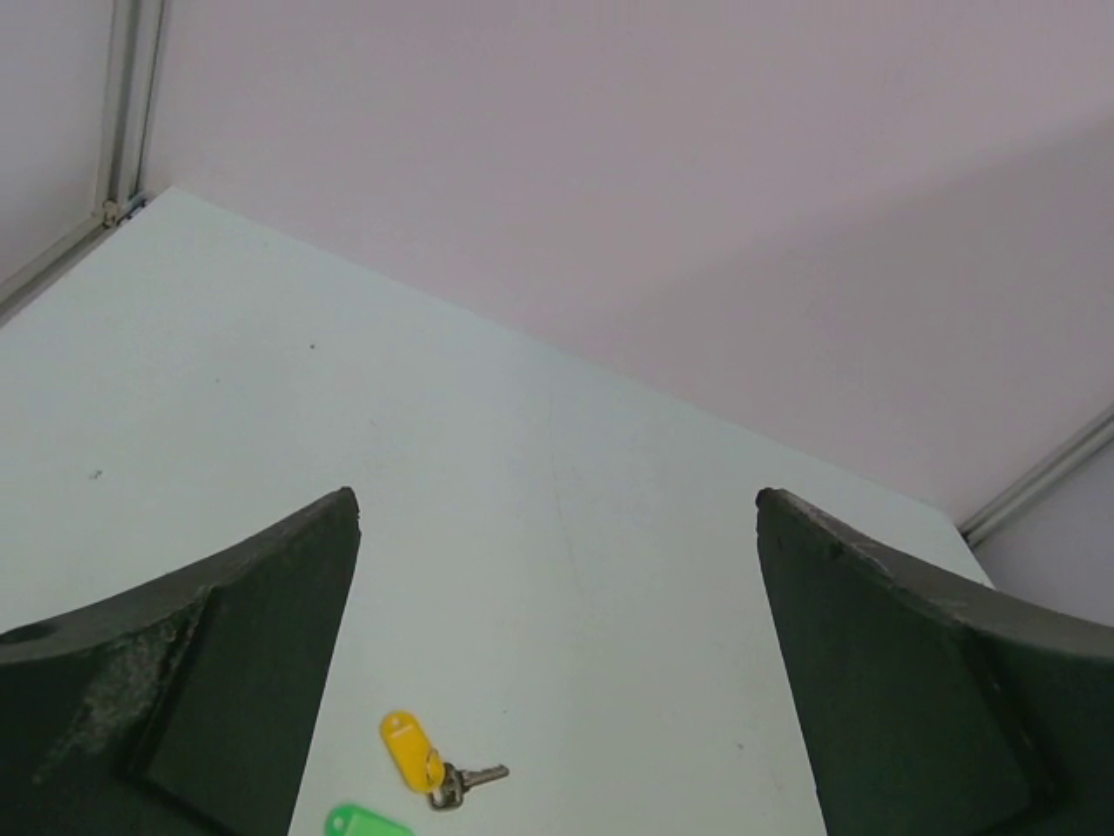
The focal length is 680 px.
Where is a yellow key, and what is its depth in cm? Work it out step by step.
Position in the image: (411, 749)
Endpoints: (393, 713), (433, 789)
Span in the image = √((433 - 393)² + (789 - 713)²) = 86 px
Actual span ≈ 4.7 cm
Distance from the camera = focal length · actual span / span in the image = 680 · 4.7 / 86 = 37.2 cm
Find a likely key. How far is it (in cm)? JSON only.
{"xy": [458, 779], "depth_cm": 38.6}
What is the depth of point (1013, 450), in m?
0.940
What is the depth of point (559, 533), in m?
0.581
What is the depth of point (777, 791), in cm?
49.0
